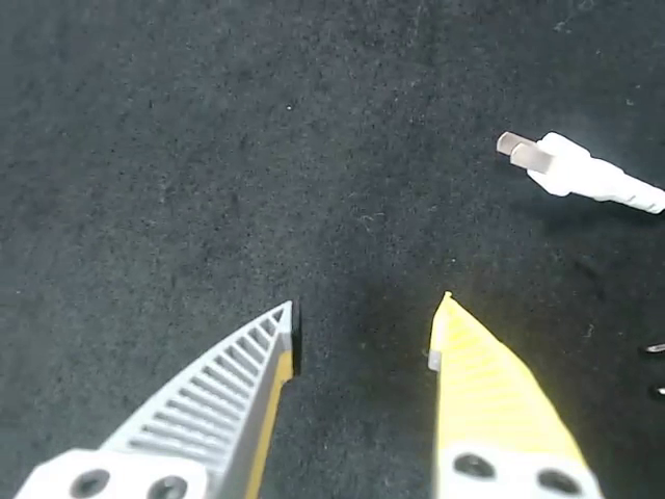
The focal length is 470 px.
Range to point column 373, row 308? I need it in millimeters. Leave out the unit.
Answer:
154
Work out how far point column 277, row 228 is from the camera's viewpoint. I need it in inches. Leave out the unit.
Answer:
6.2
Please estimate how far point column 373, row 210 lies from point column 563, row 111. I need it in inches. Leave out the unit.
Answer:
2.7
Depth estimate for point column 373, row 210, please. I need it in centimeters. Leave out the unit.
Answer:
15.6
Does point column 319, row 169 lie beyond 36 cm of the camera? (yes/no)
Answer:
No
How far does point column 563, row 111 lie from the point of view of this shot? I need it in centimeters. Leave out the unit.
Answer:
15.5
